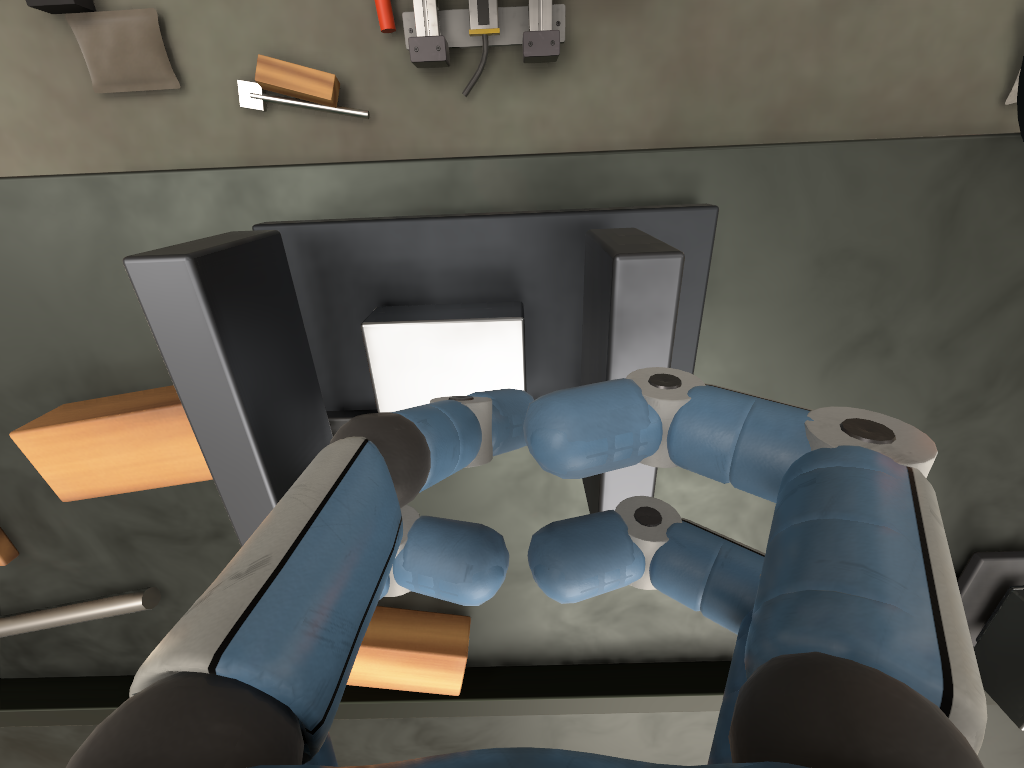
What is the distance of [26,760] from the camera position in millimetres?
460

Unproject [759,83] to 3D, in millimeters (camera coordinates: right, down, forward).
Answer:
(513, -622, 921)

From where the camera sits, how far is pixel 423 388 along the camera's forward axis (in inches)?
8.48

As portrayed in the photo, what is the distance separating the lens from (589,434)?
83mm

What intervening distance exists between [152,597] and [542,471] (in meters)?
0.317

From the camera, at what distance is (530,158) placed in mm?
215

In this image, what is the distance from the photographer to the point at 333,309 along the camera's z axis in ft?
0.744

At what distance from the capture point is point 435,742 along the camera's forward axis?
0.445 m

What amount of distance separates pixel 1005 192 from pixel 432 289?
0.952ft

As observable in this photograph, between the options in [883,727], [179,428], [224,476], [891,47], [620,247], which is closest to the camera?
[883,727]

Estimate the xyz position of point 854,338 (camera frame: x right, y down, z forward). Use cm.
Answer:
(19.7, -2.6, 25.6)

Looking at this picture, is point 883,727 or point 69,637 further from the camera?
point 69,637

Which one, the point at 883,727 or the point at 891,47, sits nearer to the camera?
the point at 883,727

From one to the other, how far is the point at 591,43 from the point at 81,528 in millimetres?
1080

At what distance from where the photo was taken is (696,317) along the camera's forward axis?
229 mm

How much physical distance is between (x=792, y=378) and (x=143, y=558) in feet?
1.538

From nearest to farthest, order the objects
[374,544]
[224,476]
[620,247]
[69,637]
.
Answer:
[374,544] → [620,247] → [224,476] → [69,637]

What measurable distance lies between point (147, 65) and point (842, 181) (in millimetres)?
1235

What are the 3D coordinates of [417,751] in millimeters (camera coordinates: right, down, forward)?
(-96, 374, 453)

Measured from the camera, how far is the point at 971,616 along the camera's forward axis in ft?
1.129

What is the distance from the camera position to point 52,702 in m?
0.377

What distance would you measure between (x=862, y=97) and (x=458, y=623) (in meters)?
1.251

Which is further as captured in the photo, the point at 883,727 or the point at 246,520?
the point at 246,520
